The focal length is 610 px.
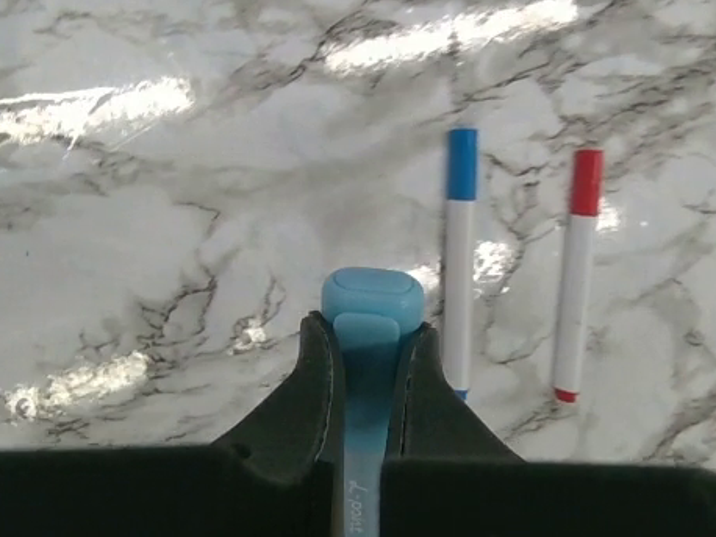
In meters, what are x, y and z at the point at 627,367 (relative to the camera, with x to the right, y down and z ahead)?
(0.140, 0.052, 0.307)

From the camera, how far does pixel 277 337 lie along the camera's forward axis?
0.262m

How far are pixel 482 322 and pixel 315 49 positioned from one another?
0.461 feet

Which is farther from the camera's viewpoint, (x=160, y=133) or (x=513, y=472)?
(x=160, y=133)

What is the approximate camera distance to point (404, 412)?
9.0cm

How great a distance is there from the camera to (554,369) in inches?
11.70

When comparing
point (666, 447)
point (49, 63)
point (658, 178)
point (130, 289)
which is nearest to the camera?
point (49, 63)

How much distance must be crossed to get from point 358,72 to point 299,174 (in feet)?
0.156

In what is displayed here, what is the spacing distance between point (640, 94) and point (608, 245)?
2.88 inches

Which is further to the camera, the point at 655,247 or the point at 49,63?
the point at 655,247

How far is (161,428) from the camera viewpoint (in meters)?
0.260

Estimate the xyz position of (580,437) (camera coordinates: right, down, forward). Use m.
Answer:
(0.116, 0.088, 0.310)

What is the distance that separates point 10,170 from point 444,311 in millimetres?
178

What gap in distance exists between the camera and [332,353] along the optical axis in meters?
0.120

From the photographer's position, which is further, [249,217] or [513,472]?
[249,217]

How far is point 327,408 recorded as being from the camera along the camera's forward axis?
0.094m

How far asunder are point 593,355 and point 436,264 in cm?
10.0

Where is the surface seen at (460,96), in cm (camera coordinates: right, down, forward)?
(4.4, -7.4, 25.8)

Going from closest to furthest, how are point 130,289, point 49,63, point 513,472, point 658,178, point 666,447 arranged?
1. point 513,472
2. point 49,63
3. point 130,289
4. point 658,178
5. point 666,447

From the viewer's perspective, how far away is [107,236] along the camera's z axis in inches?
9.44

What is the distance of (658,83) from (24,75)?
0.873ft

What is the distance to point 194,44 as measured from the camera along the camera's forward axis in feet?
0.761

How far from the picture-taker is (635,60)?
10.74 inches
